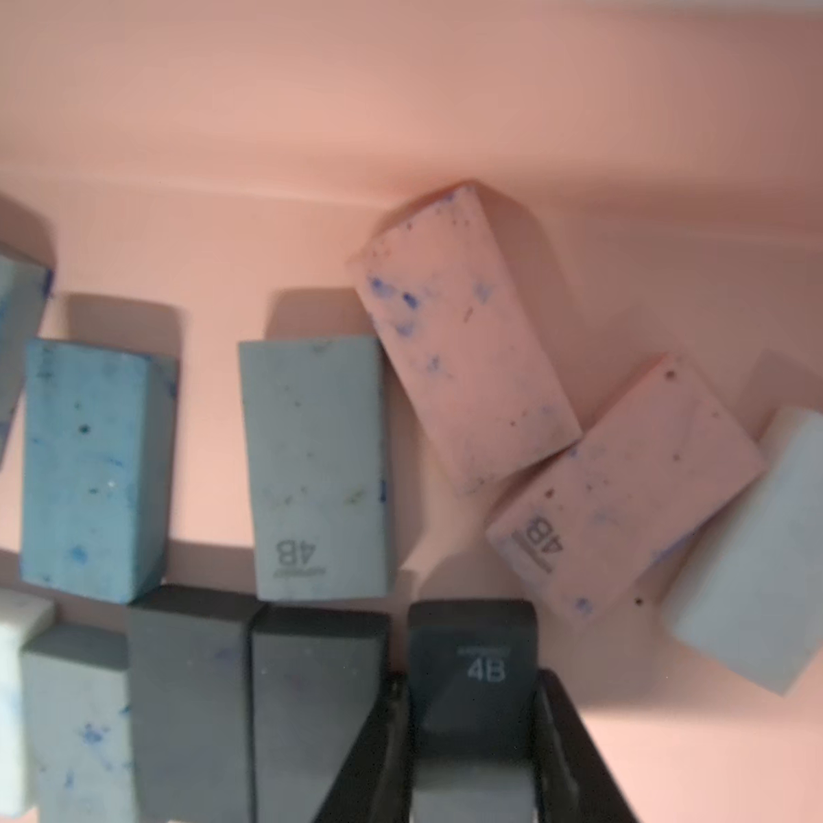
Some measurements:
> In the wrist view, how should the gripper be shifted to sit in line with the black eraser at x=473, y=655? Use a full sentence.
To line the gripper up with the black eraser at x=473, y=655, it should move 2 millimetres right and 17 millimetres up.
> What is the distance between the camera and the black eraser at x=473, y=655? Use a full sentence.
The depth of the black eraser at x=473, y=655 is 82 millimetres.
